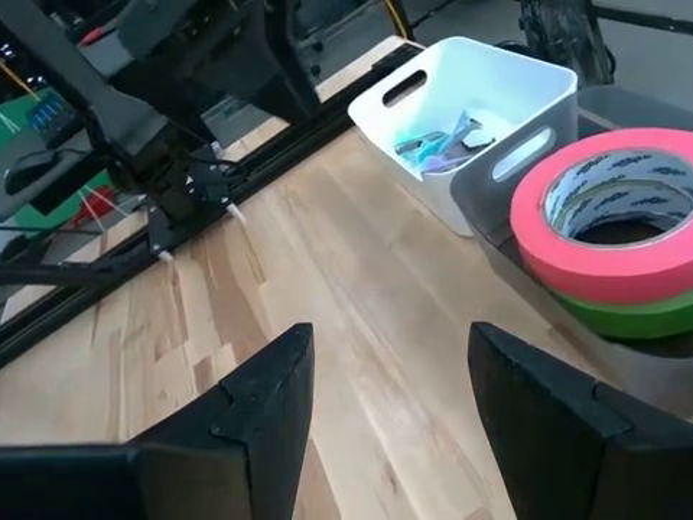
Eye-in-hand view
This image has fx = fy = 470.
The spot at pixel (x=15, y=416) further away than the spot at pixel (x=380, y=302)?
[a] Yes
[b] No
a
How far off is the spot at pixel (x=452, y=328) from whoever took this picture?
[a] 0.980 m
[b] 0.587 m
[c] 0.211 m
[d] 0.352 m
d
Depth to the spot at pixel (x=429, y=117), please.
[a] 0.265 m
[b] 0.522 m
b
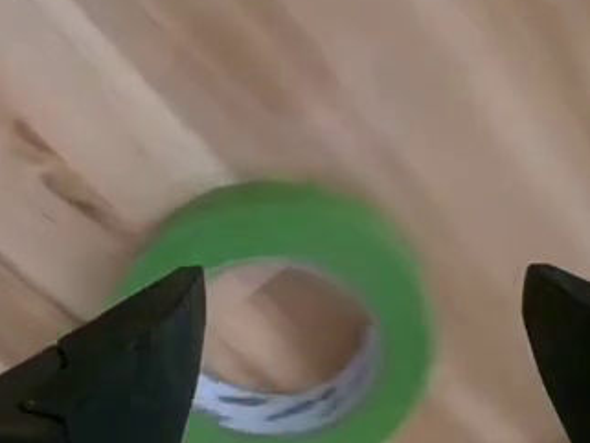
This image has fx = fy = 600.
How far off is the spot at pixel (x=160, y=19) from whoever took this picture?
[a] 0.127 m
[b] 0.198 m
b
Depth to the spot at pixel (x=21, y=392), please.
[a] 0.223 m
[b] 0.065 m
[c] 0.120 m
b
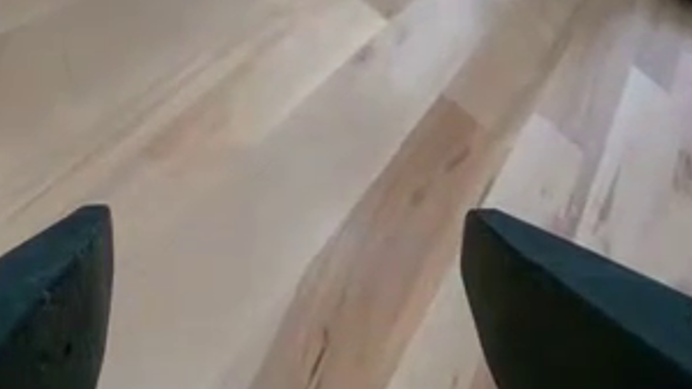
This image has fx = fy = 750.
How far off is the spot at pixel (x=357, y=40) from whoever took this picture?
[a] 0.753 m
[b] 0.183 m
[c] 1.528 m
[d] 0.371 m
d
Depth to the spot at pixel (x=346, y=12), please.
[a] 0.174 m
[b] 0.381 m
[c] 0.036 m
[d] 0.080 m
b
